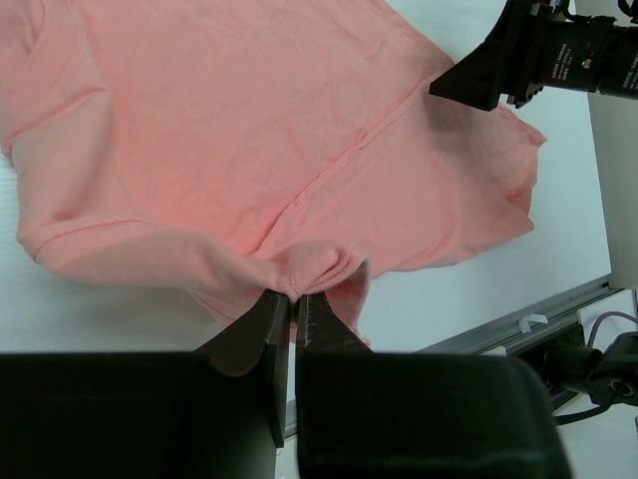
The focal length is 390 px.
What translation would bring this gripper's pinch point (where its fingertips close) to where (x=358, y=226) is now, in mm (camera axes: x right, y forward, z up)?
(54, 258, 35)

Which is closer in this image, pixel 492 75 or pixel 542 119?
pixel 492 75

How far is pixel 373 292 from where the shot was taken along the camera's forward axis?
0.415m

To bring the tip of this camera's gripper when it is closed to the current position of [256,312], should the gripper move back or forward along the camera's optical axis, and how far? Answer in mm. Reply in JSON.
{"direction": "back", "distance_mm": 43}

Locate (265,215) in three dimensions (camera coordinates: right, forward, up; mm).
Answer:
(-42, 357, 26)

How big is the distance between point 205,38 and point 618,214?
0.745 m

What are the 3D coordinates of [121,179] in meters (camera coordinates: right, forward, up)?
(-0.145, 0.296, 0.049)

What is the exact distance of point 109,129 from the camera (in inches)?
11.49

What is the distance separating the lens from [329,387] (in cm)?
3.3

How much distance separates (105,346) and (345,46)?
0.364 metres

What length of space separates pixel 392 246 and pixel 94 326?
29.3 cm

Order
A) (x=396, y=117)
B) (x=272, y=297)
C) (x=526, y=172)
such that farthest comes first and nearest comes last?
(x=526, y=172) → (x=396, y=117) → (x=272, y=297)

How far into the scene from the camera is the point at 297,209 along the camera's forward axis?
0.373 m

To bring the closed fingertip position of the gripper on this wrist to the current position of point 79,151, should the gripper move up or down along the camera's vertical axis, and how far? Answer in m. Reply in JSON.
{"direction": "up", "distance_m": 0.081}

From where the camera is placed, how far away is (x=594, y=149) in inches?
26.90

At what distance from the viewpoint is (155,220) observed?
307 millimetres

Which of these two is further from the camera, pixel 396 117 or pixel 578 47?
pixel 396 117

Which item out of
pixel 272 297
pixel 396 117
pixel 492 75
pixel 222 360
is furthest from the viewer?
pixel 396 117

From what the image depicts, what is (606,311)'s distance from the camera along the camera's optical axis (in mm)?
664

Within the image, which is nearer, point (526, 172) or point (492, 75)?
point (492, 75)

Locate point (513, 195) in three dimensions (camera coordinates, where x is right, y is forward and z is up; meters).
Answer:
(0.284, 0.546, 0.068)

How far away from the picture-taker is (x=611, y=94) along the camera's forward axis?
352 millimetres

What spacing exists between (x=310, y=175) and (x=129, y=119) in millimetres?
165

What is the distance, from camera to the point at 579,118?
2.153ft

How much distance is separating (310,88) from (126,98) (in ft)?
0.564

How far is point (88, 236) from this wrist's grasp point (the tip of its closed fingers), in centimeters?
14.7

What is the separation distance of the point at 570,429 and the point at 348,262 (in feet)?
2.166
